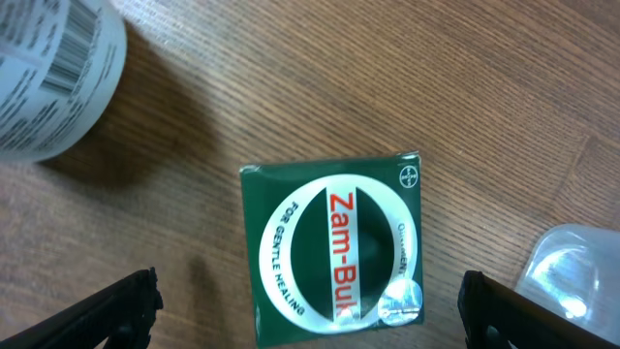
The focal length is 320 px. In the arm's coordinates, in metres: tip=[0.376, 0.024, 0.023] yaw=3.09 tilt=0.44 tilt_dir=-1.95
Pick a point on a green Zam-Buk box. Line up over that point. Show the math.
Green Zam-Buk box: at (332, 209)
Where the gripper would land: (303, 276)
Gap right in the picture ≈ 0.009 m
Gap up in the picture ≈ 0.022 m
Picture right, in the arm's axes = (cos(yaw), sin(yaw)) = (cos(3.09), sin(3.09)) = (-0.999, 0.052)
Picture up, in the arm's axes = (-sin(yaw), cos(yaw)) = (-0.052, -0.999)
Move = gap right · picture right + gap up · picture up = 0.009 · (-0.999, 0.052) + 0.022 · (-0.052, -0.999) = (-0.010, -0.022) m
Target = tip + move = (0.376, 0.024) + (-0.010, -0.022) = (0.366, 0.002) m
Distance to move = √((-0.010)² + (-0.022)²) = 0.024 m
Lined up before moving (within 0.02 m)? 0.024 ≥ 0.02, so no
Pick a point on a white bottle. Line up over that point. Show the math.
White bottle: at (63, 37)
Where the gripper would land: (303, 276)
Gap right in the picture ≈ -0.065 m
Gap up in the picture ≈ 0.069 m
Picture right, in the arm's axes = (cos(yaw), sin(yaw)) = (cos(3.09), sin(3.09)) = (-0.999, 0.052)
Picture up, in the arm's axes = (-sin(yaw), cos(yaw)) = (-0.052, -0.999)
Move = gap right · picture right + gap up · picture up = -0.065 · (-0.999, 0.052) + 0.069 · (-0.052, -0.999) = (0.061, -0.072) m
Target = tip + move = (0.376, 0.024) + (0.061, -0.072) = (0.437, -0.048) m
Distance to move = √(0.061² + (-0.072)²) = 0.094 m
Lined up before moving (within 0.02 m)? 0.094 ≥ 0.02, so no
